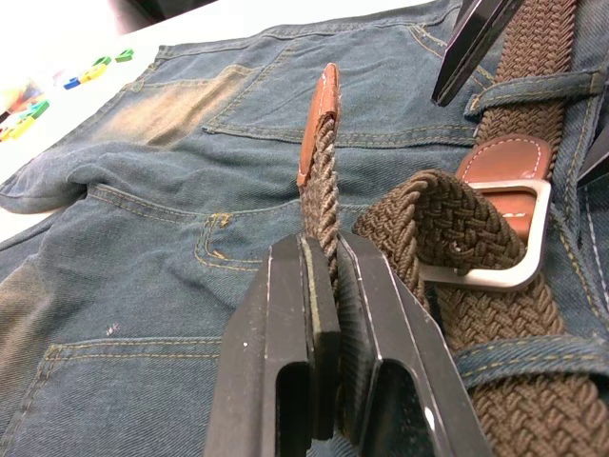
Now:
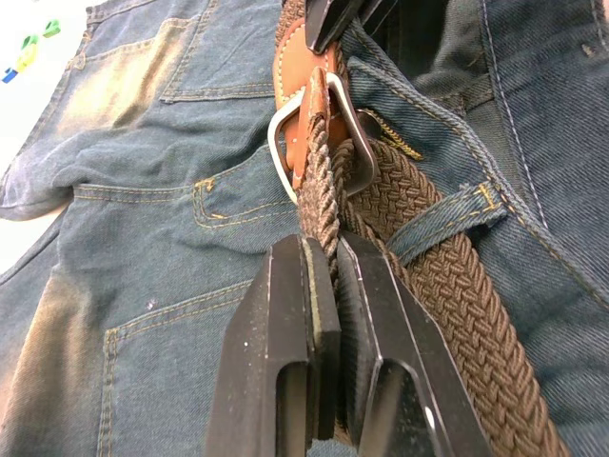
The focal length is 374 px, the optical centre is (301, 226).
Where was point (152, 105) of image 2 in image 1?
[193, 131]
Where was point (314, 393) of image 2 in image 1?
on the gripper
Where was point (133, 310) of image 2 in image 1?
[90, 331]
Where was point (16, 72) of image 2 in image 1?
[79, 83]
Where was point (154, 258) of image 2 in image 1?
[138, 278]
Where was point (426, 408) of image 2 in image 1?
on the gripper
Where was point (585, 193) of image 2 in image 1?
out of view
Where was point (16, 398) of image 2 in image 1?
out of view
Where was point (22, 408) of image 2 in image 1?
out of view
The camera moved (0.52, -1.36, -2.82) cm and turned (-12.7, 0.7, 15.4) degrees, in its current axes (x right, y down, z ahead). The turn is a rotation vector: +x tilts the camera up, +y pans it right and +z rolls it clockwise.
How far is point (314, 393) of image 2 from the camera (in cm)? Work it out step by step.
In image 1: it moves with the camera, so can't triangulate
Estimated depth ≈ 6.2 cm
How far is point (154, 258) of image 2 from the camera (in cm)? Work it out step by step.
In image 1: (138, 278)
Lens distortion: small
Corrected for the turn = (138, 278) rotated by (12.7, -0.7, -15.4) degrees = (144, 237)
Shift in y = 237 - 258 = -21 px
Pixels from centre = 237 - 226 = 11 px
Depth = (focal length · move down - pixels from centre · move ahead) / shift = (374 · (-1.36) - 11 · (-2.82)) / (-21) = (-508.64 - (-31.02)) / (-21) = -477.62 / (-21) = 22.7 cm
